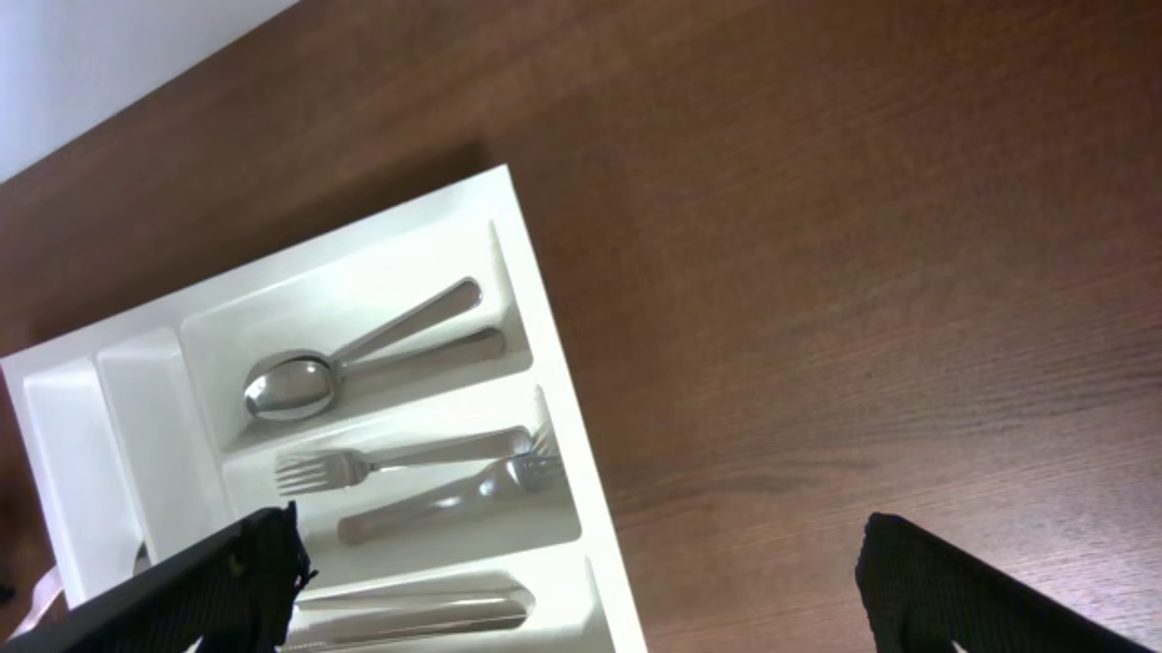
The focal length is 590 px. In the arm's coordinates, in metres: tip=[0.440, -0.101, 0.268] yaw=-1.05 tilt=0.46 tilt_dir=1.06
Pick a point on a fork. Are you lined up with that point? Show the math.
Fork: pixel (336, 468)
Where the gripper would land: (690, 366)
Gap right in the picture ~ -0.248 m
Gap up in the picture ~ -0.080 m
Picture right, in the arm's axes = (cos(yaw), sin(yaw)) = (cos(-1.05), sin(-1.05)) = (0.498, -0.867)
Picture up, in the arm's axes = (-sin(yaw), cos(yaw)) = (0.867, 0.498)
Move = gap right * picture right + gap up * picture up = -0.248 * (0.498, -0.867) + (-0.080) * (0.867, 0.498) = (-0.193, 0.175) m
New position = tip + move = (0.440, -0.101) + (-0.193, 0.175) = (0.247, 0.074) m
Distance to move = sqrt((-0.193)**2 + 0.175**2) = 0.261 m
Lined up (within 0.02 m)? 0.261 >= 0.02, so no
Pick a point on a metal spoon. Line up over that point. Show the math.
Metal spoon: pixel (296, 378)
Where the gripper would land: (690, 366)
Gap right in the picture ~ -0.270 m
Gap up in the picture ~ -0.014 m
Picture right, in the arm's axes = (cos(yaw), sin(yaw)) = (cos(-1.05), sin(-1.05)) = (0.498, -0.867)
Picture up, in the arm's axes = (-sin(yaw), cos(yaw)) = (0.867, 0.498)
Move = gap right * picture right + gap up * picture up = -0.270 * (0.498, -0.867) + (-0.014) * (0.867, 0.498) = (-0.147, 0.227) m
New position = tip + move = (0.440, -0.101) + (-0.147, 0.227) = (0.293, 0.126) m
Distance to move = sqrt((-0.147)**2 + 0.227**2) = 0.270 m
Lined up to begin with (within 0.02 m)? 0.270 >= 0.02, so no
